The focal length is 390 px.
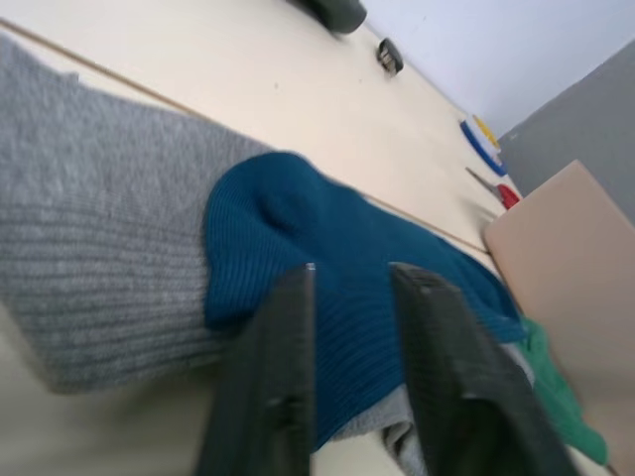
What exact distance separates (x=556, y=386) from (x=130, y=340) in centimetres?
27.4

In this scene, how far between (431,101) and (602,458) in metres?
0.503

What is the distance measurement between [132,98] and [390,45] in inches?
17.68

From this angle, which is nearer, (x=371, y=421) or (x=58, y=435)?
(x=58, y=435)

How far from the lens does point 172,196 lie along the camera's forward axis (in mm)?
109

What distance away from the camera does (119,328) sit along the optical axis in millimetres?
83

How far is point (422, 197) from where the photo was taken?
0.312 meters

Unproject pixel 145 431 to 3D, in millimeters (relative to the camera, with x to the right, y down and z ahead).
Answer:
(-38, 43, 86)

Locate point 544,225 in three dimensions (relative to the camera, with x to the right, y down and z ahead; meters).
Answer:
(0.186, -0.008, 0.319)

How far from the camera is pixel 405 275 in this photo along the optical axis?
8.6 cm

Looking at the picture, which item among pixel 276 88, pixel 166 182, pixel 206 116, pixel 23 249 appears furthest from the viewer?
pixel 276 88

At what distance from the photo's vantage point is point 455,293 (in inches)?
3.09

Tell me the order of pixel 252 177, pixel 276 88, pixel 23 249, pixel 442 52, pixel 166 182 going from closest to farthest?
pixel 23 249, pixel 166 182, pixel 252 177, pixel 276 88, pixel 442 52

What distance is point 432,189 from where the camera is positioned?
0.344 meters

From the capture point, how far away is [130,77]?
15.1 cm

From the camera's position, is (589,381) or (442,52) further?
(442,52)

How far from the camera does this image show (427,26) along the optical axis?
1.937 feet

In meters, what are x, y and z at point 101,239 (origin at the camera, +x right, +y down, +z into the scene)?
(-0.048, 0.001, 0.088)

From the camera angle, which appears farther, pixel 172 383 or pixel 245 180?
pixel 245 180

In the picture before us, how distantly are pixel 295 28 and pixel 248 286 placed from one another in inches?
12.20

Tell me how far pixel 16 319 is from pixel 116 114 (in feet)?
0.201

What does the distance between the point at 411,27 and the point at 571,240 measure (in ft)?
1.409

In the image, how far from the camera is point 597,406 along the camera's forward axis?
0.866ft
